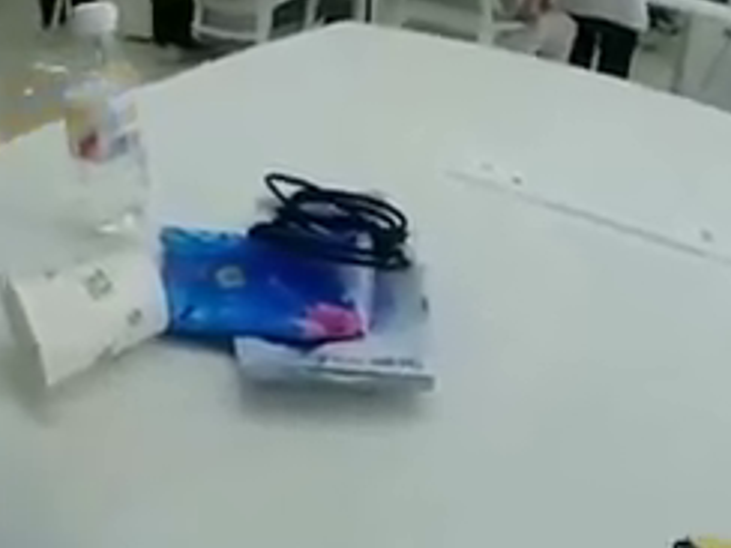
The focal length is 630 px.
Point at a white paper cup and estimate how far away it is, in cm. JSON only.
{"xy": [76, 315], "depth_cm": 31.8}
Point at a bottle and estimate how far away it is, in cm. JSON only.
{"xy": [97, 106], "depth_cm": 42.6}
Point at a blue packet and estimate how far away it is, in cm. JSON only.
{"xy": [238, 285], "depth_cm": 39.3}
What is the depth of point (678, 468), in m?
0.29
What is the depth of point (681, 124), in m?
0.80
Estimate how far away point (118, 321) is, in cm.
33.4
